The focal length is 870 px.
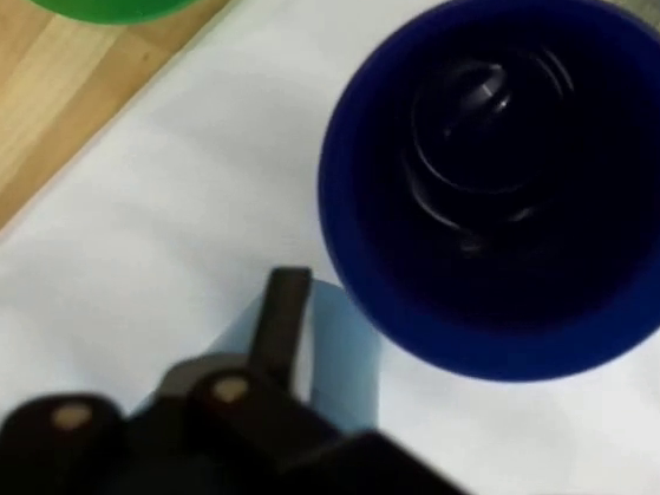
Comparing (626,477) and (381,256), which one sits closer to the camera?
(381,256)

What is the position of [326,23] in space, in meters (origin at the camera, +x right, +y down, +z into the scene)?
(-0.001, -0.093, 0.354)

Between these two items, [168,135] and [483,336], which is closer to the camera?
[483,336]

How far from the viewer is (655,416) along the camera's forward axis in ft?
1.251

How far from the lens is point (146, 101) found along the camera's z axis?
37.1 cm

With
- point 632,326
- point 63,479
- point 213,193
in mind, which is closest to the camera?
point 63,479

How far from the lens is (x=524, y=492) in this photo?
0.400m

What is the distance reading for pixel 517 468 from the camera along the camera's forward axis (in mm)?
398

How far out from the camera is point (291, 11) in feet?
1.160

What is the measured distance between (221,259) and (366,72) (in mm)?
218

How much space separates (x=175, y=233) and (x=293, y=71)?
0.089 meters

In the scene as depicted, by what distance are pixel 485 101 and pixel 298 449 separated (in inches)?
9.83

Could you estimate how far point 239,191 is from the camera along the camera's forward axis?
38.0 centimetres

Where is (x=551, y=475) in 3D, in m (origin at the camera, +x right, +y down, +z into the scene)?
(0.102, 0.105, 0.396)

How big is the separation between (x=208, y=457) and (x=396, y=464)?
2.8 centimetres

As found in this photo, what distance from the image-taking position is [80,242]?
0.392 m

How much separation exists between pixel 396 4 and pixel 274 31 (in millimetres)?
51

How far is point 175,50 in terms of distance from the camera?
1.218 feet

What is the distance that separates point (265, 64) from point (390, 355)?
0.460 feet

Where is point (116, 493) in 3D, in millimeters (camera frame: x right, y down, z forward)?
(-25, 29, 107)

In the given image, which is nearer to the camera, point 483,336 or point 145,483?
point 145,483

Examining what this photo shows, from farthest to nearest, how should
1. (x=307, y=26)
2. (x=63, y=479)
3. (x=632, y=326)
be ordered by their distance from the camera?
(x=307, y=26) → (x=632, y=326) → (x=63, y=479)

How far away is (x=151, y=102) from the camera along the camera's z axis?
1.217ft
